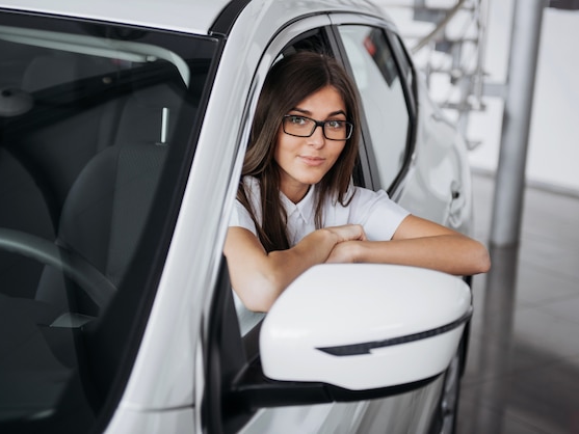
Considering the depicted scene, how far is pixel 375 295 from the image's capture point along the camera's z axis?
1.01 metres

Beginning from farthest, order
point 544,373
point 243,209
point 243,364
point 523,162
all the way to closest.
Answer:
1. point 523,162
2. point 544,373
3. point 243,209
4. point 243,364

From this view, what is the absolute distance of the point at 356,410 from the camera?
1318 mm

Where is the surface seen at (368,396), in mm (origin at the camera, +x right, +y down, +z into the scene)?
(98, 223, 1039)

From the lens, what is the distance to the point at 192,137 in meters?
1.16

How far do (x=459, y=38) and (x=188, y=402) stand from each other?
5.62 meters

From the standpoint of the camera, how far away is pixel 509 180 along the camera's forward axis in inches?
219

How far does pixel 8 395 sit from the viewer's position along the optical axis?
3.49ft

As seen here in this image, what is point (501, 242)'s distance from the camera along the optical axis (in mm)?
5575

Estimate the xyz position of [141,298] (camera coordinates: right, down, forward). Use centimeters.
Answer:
(-19, 10, 106)

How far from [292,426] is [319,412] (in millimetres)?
71

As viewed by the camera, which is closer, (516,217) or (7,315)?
(7,315)

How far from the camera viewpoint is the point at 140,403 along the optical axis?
970mm

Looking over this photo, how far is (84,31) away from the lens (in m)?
1.30

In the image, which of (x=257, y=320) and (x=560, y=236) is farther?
(x=560, y=236)

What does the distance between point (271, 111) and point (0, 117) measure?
0.52 meters

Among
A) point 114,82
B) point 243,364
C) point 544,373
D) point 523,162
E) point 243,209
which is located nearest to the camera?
point 243,364

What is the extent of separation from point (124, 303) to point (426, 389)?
2.86ft

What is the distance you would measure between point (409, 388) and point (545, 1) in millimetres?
4898

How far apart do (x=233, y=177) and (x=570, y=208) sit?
6.08m

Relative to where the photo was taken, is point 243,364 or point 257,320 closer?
point 243,364

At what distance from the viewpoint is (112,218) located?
1.22 m

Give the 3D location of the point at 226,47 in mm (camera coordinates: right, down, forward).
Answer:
(-93, -251, 1234)
